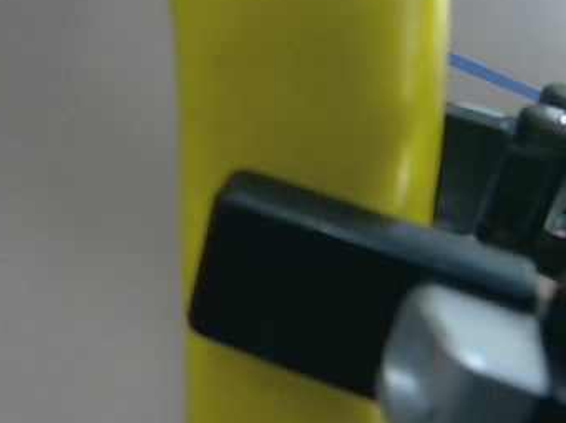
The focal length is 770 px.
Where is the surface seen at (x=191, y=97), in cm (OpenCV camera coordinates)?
(-1.4, -1.7, 11.6)

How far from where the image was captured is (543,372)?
0.269ft

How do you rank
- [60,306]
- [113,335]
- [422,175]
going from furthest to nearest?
[113,335], [60,306], [422,175]

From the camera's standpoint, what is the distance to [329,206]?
3.83 inches

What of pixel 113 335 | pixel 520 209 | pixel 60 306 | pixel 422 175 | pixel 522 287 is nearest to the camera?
pixel 522 287

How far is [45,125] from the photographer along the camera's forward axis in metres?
0.390

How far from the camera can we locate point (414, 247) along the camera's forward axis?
0.303 ft

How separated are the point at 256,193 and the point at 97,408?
389 millimetres

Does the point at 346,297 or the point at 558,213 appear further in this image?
the point at 558,213

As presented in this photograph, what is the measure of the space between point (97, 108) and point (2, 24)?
6.9cm

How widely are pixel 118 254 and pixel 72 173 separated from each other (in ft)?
0.193

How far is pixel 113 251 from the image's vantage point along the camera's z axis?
436mm

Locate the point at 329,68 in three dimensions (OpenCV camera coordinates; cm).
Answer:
(0.6, -1.9, 10.4)

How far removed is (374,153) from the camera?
0.108m

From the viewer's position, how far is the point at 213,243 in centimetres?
9.4

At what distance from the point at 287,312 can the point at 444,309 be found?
0.73 inches

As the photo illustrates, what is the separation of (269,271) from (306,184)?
0.066 ft

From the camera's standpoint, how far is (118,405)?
462mm

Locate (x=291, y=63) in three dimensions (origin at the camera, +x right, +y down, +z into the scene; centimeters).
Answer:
(0.1, -2.0, 10.5)

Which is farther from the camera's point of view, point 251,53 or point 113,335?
point 113,335

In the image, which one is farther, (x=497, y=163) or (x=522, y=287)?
(x=497, y=163)

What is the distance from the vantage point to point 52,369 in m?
0.423

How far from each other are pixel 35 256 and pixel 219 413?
1.001 feet
